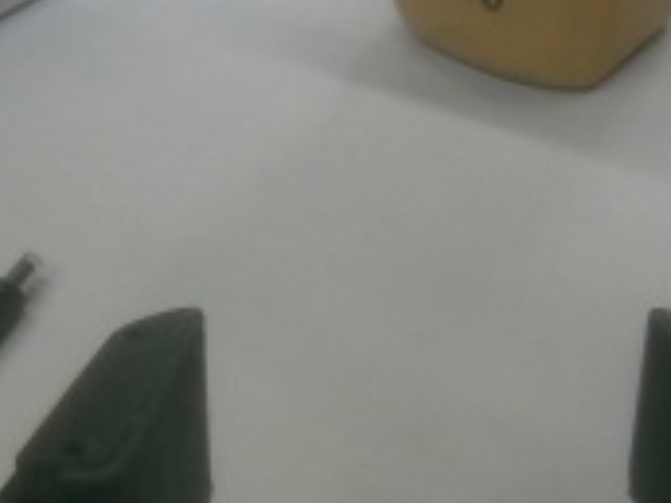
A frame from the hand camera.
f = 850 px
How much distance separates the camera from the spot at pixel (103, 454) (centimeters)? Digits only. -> 7.0
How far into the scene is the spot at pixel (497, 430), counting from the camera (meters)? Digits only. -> 0.165
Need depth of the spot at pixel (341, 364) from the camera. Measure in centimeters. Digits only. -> 18.3
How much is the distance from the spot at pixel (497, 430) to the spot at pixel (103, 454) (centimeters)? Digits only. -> 11.0
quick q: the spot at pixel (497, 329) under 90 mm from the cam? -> nope
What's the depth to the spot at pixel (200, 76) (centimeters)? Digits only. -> 27.5
